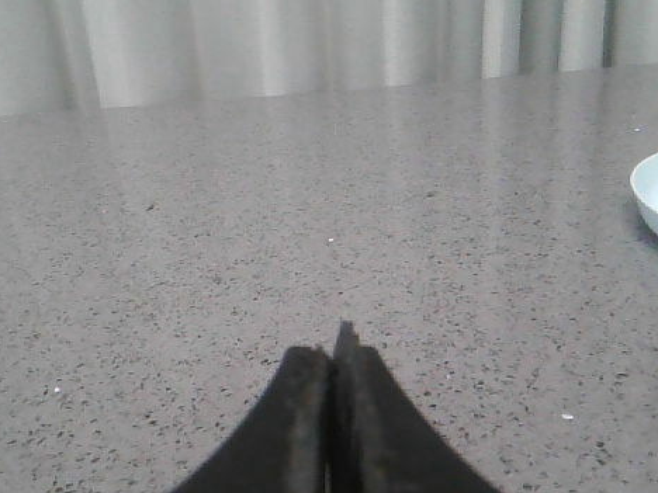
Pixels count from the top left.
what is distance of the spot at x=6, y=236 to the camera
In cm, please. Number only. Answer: 42.0
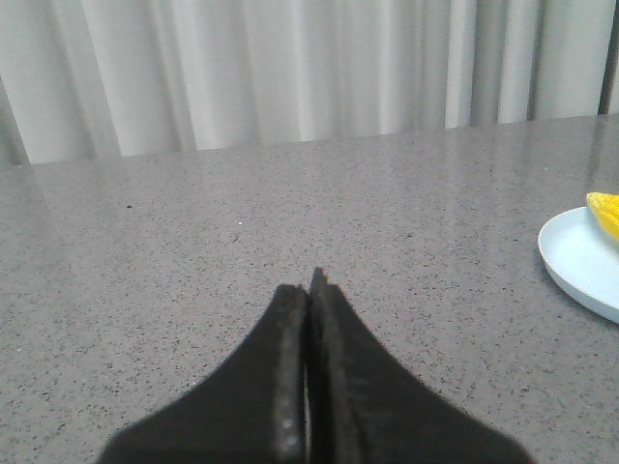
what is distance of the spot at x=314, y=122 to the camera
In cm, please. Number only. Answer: 77.9
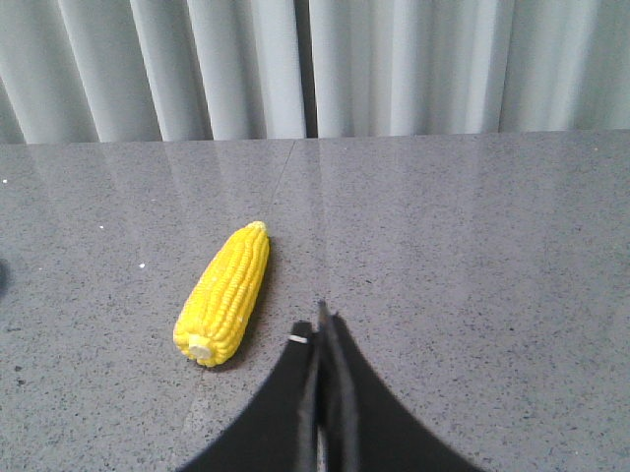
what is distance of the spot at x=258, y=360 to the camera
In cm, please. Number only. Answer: 37.8
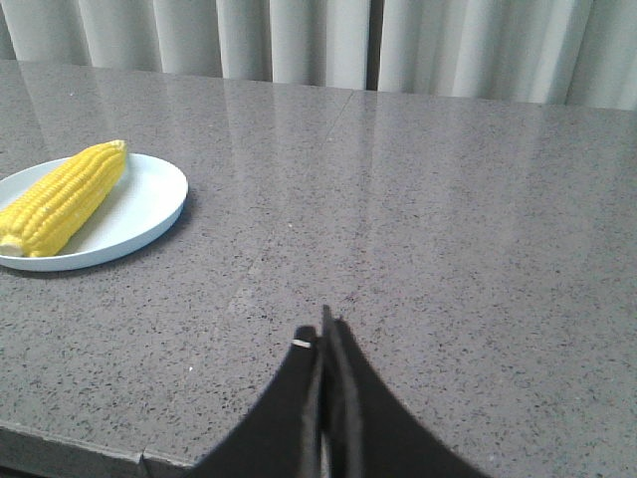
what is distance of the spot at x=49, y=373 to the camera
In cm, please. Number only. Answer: 30.2
